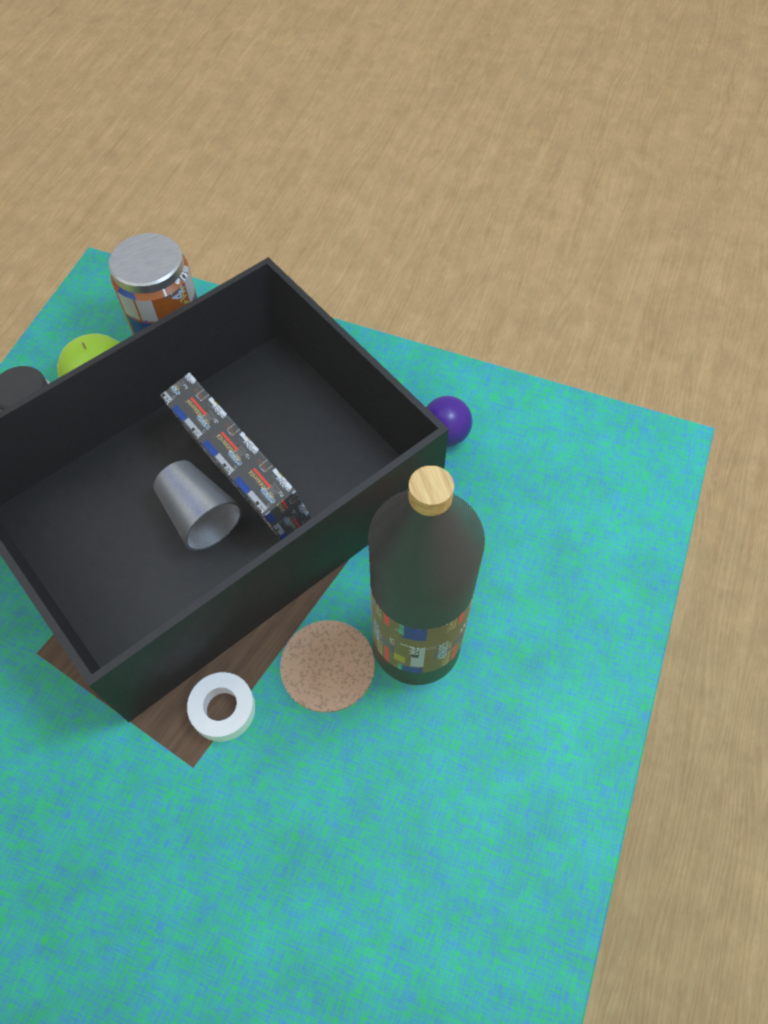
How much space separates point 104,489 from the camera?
0.90 metres

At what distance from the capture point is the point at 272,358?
0.99 metres

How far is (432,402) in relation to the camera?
90.2cm

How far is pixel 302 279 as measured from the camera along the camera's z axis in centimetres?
221.9

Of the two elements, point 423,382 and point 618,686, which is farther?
point 423,382

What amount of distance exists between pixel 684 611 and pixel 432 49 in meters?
2.04

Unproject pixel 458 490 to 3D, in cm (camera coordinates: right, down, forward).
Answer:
(8.2, -2.4, 90.4)

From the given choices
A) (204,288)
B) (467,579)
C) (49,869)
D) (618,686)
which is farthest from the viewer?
(204,288)

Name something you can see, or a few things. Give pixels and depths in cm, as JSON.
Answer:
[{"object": "box", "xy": [237, 457], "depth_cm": 81.3}, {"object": "bottle", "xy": [423, 577], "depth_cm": 58.8}]

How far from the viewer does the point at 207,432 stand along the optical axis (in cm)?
82.8

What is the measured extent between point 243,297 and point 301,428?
0.522ft

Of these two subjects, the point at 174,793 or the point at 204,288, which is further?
the point at 204,288

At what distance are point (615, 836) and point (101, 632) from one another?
0.53 meters

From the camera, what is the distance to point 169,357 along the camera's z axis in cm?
90.6

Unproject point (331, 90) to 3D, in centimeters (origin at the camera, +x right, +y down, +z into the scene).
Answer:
(-16.7, -134.2, 260.6)

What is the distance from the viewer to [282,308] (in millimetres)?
947

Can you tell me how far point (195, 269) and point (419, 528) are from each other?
74.11 inches

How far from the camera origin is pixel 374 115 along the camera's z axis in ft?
8.35
